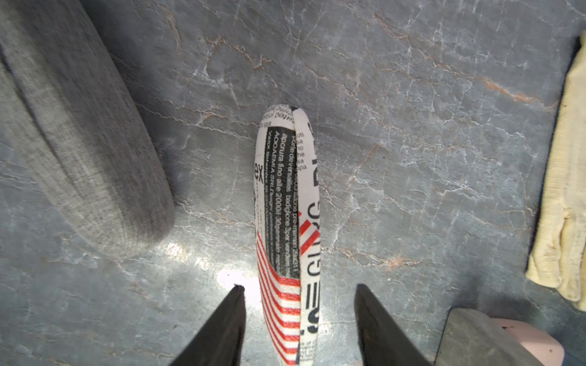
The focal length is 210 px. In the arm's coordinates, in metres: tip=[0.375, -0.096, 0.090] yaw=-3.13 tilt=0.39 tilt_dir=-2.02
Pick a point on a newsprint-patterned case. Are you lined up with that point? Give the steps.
Newsprint-patterned case: pixel (288, 206)
Spot straight below the gripper: (289, 277)
Gap right in the image ≈ 0.000 m
Gap up in the image ≈ 0.036 m
Image right, in the arm's axes = (cos(yaw), sin(yaw)) = (cos(-3.13), sin(-3.13)) = (-1.000, -0.012)
Image up, in the arm's axes = (-sin(yaw), cos(yaw)) = (0.012, -1.000)
Move = gap right × image right + gap up × image up = 0.000 × (-1.000, -0.012) + 0.036 × (0.012, -1.000) = (0.000, -0.036) m
Target = tip + move = (0.375, -0.096) + (0.000, -0.036) = (0.375, -0.132) m
Distance to move = √(0.000² + (-0.036)²) = 0.036 m
Lined up (within 0.02 m)? 0.036 ≥ 0.02, so no
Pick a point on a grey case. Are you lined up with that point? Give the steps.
Grey case: pixel (79, 142)
Spot straight below the gripper: (289, 277)
Gap right in the image ≈ -0.091 m
Gap up in the image ≈ 0.067 m
Image right, in the arm's axes = (cos(yaw), sin(yaw)) = (cos(-3.13), sin(-3.13)) = (-1.000, -0.012)
Image up, in the arm's axes = (-sin(yaw), cos(yaw)) = (0.012, -1.000)
Move = gap right × image right + gap up × image up = -0.091 × (-1.000, -0.012) + 0.067 × (0.012, -1.000) = (0.092, -0.066) m
Target = tip + move = (0.375, -0.096) + (0.092, -0.066) = (0.467, -0.162) m
Distance to move = √(0.092² + (-0.066)²) = 0.113 m
Lined up (within 0.02 m)? 0.113 ≥ 0.02, so no
